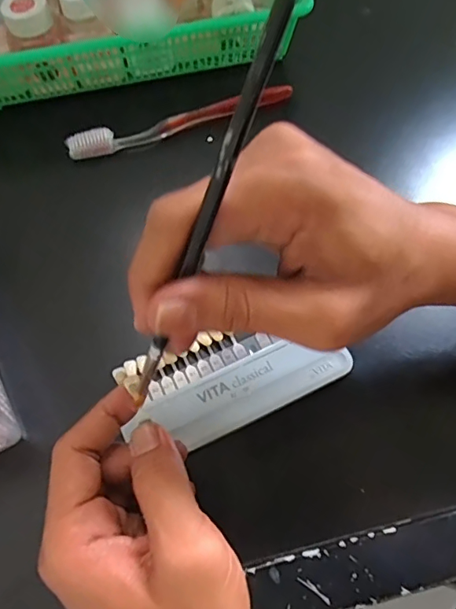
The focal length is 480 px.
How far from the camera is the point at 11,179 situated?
1.524 ft

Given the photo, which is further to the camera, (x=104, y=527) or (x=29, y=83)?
(x=29, y=83)

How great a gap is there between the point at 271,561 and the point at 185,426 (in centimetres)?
8.8

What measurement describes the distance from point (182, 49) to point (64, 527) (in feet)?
1.18

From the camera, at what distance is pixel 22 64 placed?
14.88 inches

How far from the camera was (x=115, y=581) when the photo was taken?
192 mm

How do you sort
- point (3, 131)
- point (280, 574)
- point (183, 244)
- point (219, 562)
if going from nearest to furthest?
point (183, 244) < point (219, 562) < point (280, 574) < point (3, 131)

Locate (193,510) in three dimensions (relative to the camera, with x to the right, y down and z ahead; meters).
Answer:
(-0.014, 0.087, 0.204)

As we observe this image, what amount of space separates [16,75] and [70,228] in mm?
154

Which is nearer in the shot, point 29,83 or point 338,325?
point 338,325

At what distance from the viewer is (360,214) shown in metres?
0.17

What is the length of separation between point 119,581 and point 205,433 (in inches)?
4.29

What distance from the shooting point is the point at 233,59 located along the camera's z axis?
16.55 inches

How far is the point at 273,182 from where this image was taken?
0.529ft

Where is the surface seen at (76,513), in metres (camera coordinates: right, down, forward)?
(-0.065, 0.090, 0.208)

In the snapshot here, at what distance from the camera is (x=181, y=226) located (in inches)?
6.42

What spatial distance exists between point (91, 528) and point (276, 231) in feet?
0.48

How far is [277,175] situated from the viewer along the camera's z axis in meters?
0.16

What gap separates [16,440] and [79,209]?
0.897 ft

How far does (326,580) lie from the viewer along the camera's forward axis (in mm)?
259

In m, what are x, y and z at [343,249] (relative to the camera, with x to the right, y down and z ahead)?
(0.041, -0.020, 0.172)

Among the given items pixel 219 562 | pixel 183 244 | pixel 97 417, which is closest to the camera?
pixel 183 244
